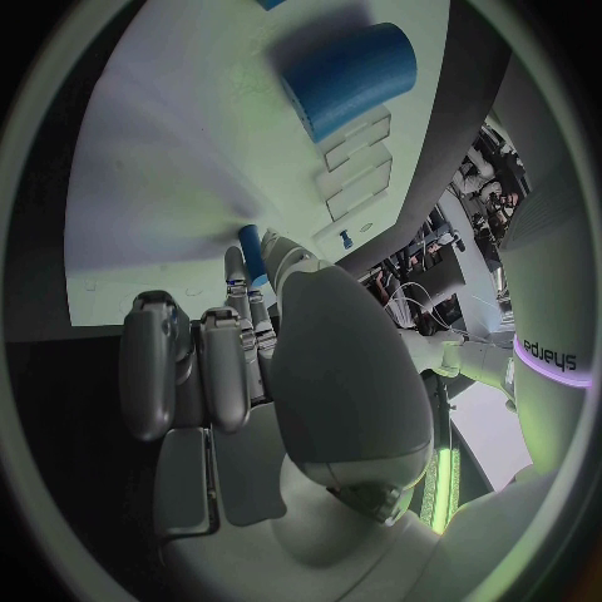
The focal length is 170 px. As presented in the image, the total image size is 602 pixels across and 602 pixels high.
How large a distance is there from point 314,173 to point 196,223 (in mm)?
97

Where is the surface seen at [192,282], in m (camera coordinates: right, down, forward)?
(-0.117, -0.016, 0.169)

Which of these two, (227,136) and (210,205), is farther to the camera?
(210,205)

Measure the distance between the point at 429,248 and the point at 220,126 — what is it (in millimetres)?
1682

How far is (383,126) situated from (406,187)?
0.15m

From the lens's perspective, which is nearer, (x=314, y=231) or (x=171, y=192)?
(x=171, y=192)

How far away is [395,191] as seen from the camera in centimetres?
19.1

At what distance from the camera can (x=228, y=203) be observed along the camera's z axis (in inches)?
4.36

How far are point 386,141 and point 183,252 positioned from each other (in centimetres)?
19.5

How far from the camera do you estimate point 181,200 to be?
8.6 centimetres

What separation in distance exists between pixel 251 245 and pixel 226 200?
3.3 cm

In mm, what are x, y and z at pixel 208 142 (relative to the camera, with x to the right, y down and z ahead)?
(-46, -67, 67)

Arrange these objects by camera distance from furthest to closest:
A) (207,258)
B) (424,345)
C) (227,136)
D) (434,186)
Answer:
1. (424,345)
2. (434,186)
3. (207,258)
4. (227,136)

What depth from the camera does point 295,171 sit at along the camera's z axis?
0.11 meters

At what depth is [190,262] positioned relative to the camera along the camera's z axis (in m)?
0.14

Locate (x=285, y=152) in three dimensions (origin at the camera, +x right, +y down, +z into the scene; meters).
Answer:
(-0.007, -0.078, 0.095)

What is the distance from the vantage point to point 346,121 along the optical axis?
5.8cm

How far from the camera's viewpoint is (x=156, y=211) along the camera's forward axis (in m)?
0.08

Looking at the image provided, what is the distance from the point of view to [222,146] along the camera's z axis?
0.07 m

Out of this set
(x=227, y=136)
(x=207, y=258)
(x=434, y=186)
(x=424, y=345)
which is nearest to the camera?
(x=227, y=136)

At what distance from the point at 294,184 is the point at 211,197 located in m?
0.06

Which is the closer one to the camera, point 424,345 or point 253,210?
point 253,210

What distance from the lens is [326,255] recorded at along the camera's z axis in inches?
10.95
